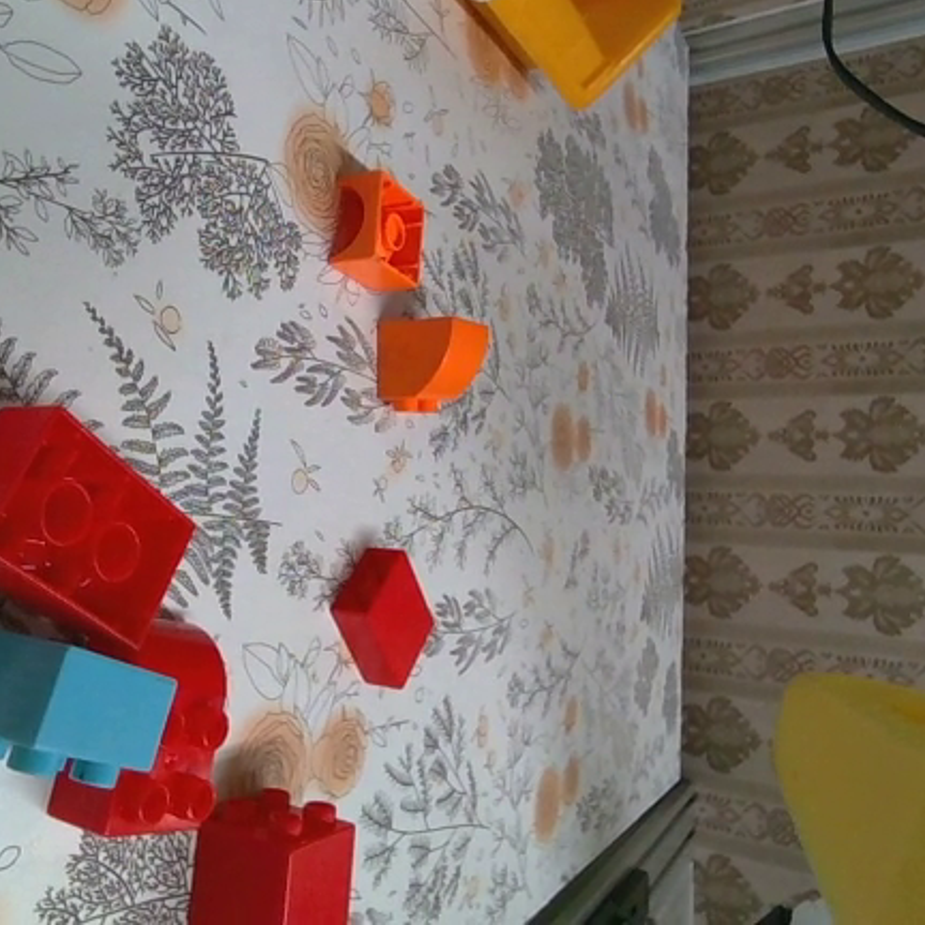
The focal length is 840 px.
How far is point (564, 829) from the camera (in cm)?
47.6
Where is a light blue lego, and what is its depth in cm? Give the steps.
Location: (31, 701)
Edges: (35, 773), (71, 647)
Apparent size = sqrt((71 - 35)**2 + (773 - 647)**2) = 131 px
Physical size ~ 2.5 cm
Distance = focal length * physical size / apparent size = 840 * 2.5 / 131 = 16.0 cm
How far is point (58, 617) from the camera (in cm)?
17.4
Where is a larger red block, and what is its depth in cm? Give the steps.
Location: (275, 861)
Edges: (195, 857), (352, 857)
Apparent size = 352 - 195 = 157 px
Physical size ~ 4.3 cm
Distance = focal length * physical size / apparent size = 840 * 4.3 / 157 = 23.0 cm
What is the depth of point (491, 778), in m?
0.391
